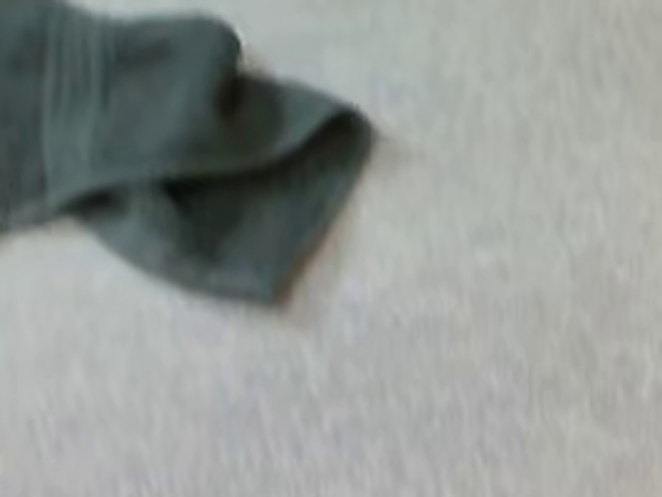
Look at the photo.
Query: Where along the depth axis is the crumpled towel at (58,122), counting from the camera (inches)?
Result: 22 inches
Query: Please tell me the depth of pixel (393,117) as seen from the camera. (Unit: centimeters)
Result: 55 centimeters
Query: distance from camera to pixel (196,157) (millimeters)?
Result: 528 millimeters
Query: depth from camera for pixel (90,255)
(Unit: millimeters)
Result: 530 millimeters
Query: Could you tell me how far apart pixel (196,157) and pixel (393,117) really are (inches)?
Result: 3 inches
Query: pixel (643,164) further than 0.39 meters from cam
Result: yes
